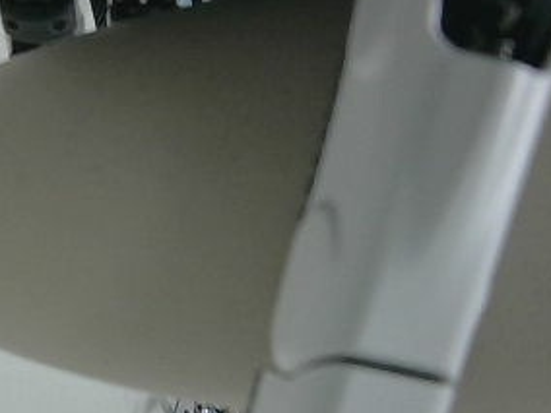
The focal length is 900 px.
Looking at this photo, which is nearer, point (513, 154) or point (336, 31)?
point (513, 154)

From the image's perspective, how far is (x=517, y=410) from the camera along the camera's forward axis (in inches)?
4.34

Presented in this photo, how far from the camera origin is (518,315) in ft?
0.341

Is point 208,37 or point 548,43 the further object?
point 208,37

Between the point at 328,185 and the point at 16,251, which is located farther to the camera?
the point at 16,251

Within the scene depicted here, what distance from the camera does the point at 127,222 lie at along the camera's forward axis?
0.382ft

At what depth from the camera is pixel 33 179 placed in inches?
4.82

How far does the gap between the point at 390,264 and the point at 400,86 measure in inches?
0.60

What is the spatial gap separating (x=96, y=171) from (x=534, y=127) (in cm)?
5.9

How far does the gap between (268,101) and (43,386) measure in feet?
1.305

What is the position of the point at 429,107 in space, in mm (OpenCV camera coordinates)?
(13, -8, 77)

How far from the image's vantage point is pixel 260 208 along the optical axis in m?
0.110

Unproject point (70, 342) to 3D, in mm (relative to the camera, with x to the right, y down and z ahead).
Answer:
(-29, 20, 127)

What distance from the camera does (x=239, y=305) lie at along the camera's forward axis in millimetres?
113

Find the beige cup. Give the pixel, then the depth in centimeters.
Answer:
[140,239], 11.6 centimeters

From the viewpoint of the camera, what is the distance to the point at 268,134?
0.111 metres

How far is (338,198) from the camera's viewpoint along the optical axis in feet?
0.269
